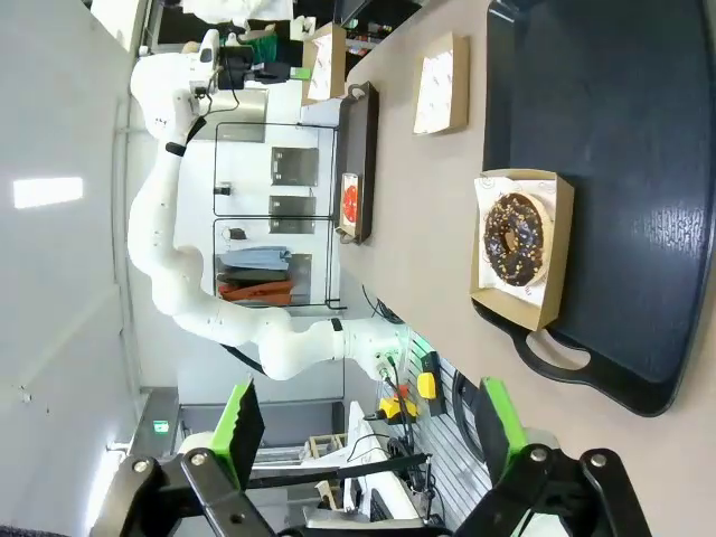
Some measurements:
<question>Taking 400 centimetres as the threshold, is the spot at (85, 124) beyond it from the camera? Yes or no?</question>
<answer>No.</answer>
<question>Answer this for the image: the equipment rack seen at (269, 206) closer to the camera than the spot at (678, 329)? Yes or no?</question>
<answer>No.</answer>
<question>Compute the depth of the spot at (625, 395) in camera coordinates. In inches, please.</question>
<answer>Maybe 10.0 inches.</answer>
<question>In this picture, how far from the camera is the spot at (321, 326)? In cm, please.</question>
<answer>It's about 109.8 centimetres away.</answer>
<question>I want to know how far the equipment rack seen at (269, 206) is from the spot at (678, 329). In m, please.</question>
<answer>Estimated: 4.217 metres.</answer>
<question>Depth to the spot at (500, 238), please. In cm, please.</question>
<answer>I'd estimate 39.3 centimetres.</answer>
